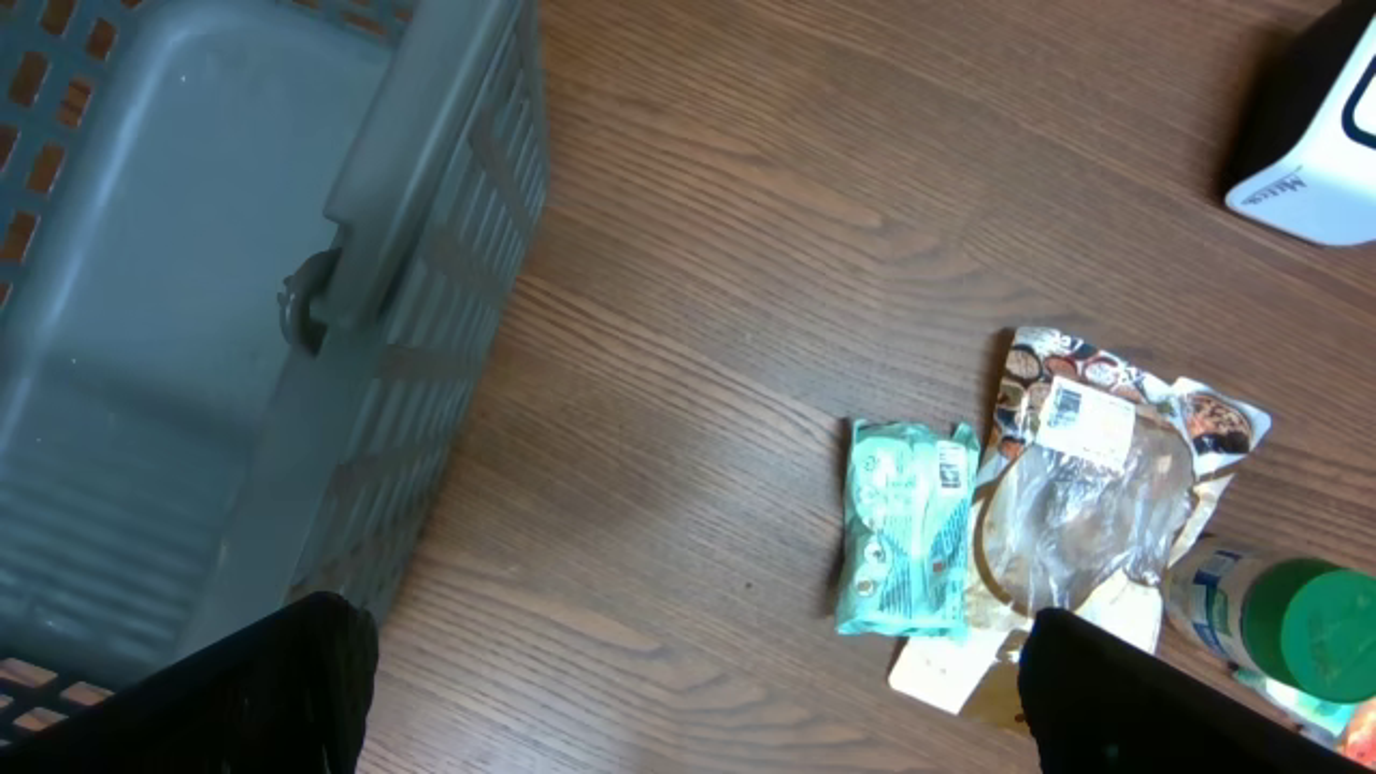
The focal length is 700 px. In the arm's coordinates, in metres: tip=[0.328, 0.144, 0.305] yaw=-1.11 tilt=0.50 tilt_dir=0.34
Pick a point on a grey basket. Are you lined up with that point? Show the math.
Grey basket: at (218, 323)
Where the gripper would land: (653, 468)
Gap right in the image: about -0.236 m
Gap up in the image: about 0.079 m
Image right, in the arm's axes = (cos(yaw), sin(yaw)) = (cos(-1.11), sin(-1.11)) = (0.445, -0.896)
Image up, in the arm's axes = (-sin(yaw), cos(yaw)) = (0.896, 0.445)
Move = gap right * image right + gap up * image up = -0.236 * (0.445, -0.896) + 0.079 * (0.896, 0.445) = (-0.034, 0.247) m
New position = tip + move = (0.328, 0.144) + (-0.034, 0.247) = (0.294, 0.391) m
Length of the move = sqrt((-0.034)^2 + 0.247^2) = 0.249 m
Lined up (within 0.02 m)? 0.249 >= 0.02, so no
